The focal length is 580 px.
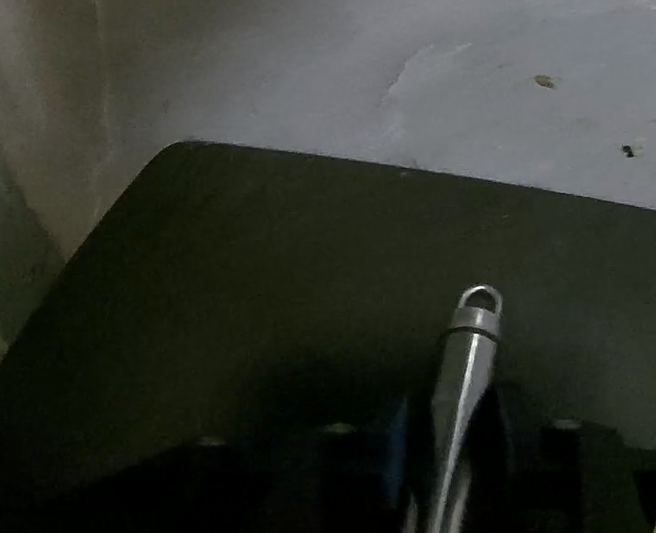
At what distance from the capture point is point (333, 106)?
0.769 ft

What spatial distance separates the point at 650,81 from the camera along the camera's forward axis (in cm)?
16.7

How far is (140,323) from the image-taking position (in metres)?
0.22

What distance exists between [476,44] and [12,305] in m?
0.47

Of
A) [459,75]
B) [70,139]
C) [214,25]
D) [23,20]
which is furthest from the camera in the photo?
[70,139]

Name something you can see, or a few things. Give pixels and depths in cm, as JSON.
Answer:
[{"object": "dark mat", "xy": [246, 307], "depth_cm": 21.0}, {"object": "metal utensil handle", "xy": [470, 346], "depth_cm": 11.6}]

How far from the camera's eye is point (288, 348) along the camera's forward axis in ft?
0.64

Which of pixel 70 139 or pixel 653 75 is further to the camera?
pixel 70 139

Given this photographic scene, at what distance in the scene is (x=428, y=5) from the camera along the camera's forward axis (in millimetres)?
183

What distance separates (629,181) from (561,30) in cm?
6.7

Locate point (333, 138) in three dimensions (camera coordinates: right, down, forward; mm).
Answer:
(1, -55, 248)

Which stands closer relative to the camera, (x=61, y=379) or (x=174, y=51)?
(x=61, y=379)

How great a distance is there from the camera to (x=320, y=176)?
24.8 centimetres

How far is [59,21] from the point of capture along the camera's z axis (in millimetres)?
262

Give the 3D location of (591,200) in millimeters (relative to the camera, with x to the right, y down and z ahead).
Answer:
(102, -26, 212)

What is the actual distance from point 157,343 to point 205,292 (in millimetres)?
27

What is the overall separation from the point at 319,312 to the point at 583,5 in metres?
0.14

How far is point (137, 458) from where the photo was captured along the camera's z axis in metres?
0.18
